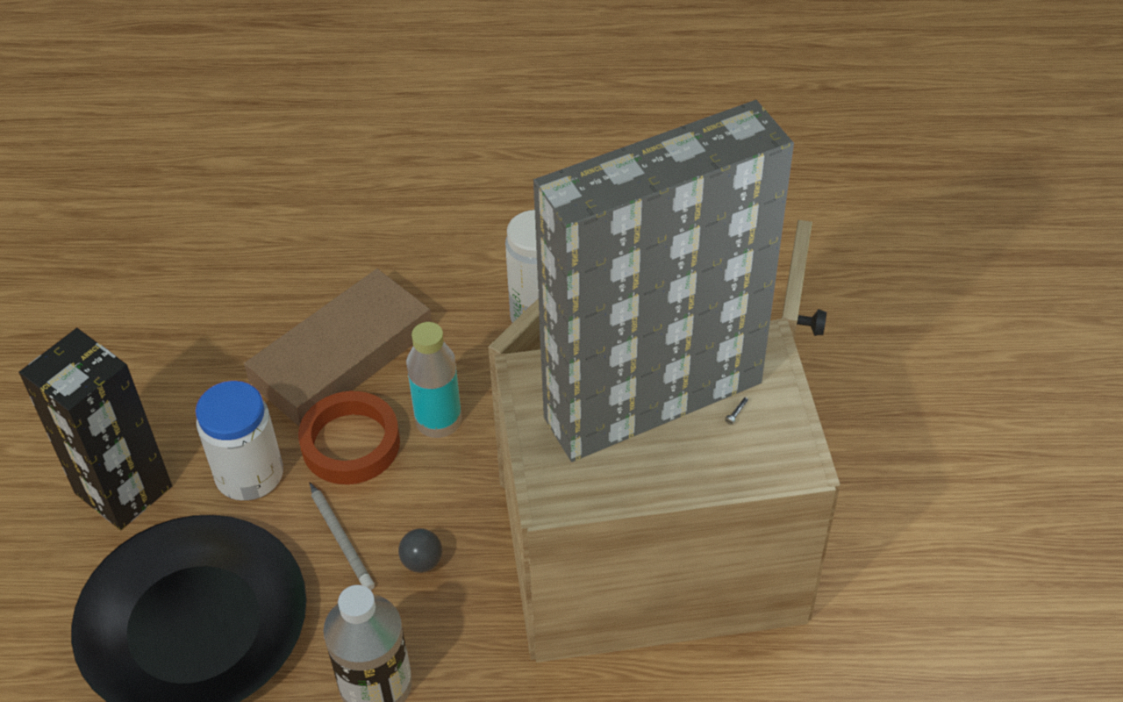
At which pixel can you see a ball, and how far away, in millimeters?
(420,550), 1472 millimeters

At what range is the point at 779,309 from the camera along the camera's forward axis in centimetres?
170.8

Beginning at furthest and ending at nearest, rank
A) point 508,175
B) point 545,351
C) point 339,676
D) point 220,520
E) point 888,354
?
point 508,175, point 888,354, point 220,520, point 339,676, point 545,351

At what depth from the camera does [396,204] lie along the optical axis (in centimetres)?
182.1

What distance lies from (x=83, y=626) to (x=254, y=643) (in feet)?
0.527

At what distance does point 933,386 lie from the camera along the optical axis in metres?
1.636

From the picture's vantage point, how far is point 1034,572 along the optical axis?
4.889ft

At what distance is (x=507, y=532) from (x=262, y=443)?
0.255 meters

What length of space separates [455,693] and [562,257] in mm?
495

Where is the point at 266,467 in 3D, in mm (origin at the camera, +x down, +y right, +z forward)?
(115, -292, 1530)

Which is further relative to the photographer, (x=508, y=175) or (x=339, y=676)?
(x=508, y=175)

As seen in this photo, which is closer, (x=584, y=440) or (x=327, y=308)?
(x=584, y=440)

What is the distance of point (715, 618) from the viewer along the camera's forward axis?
1.424 meters

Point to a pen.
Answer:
(341, 538)

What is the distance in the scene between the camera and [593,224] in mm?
1098

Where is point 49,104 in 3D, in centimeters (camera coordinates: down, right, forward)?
(-30.9, -64.4, 194.4)

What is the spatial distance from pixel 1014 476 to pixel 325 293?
2.514ft

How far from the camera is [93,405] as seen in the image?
1.409 m

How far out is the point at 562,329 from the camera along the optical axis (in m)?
1.186
